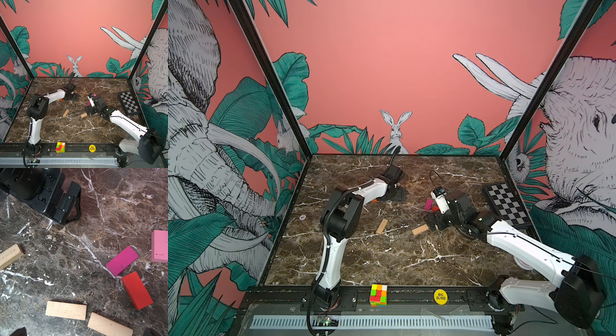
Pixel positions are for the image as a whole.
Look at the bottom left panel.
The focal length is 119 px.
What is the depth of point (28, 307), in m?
0.242
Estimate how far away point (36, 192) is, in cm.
18.4
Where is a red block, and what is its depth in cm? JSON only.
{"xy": [137, 290], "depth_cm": 22.1}
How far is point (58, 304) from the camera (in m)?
0.225
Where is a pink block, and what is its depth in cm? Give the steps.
Location: (160, 246)
Endpoints: (160, 230), (160, 262)
Span in pixels = 262 - 230 = 32 px
Real span ≈ 6.3 cm
Distance from the camera = focal length · real span / span in pixels = 119 · 6.3 / 32 = 23.4 cm
